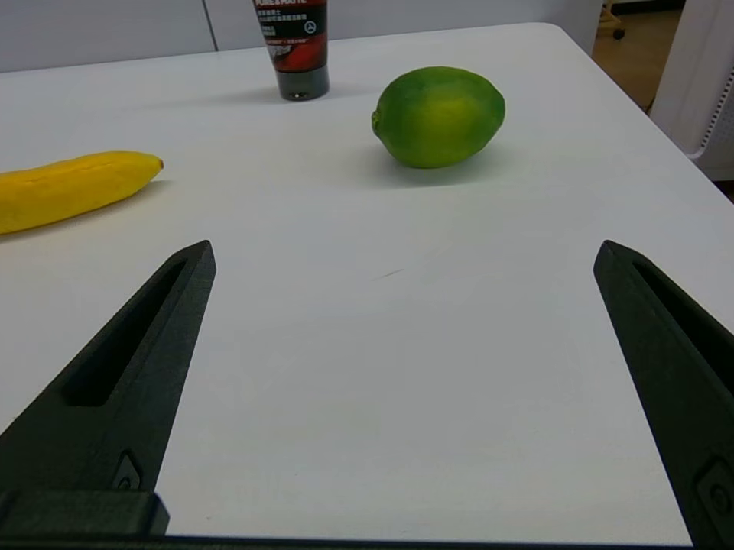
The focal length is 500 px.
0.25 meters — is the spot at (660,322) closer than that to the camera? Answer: yes
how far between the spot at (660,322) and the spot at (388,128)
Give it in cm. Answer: It comes to 28.2 centimeters.
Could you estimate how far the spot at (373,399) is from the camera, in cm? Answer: The spot at (373,399) sits about 24.3 centimeters away.
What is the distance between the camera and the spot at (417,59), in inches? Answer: It's roughly 22.1 inches from the lens.
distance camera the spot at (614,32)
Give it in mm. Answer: I'd estimate 2486 millimeters.
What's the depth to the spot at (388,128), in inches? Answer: I'd say 13.9 inches.
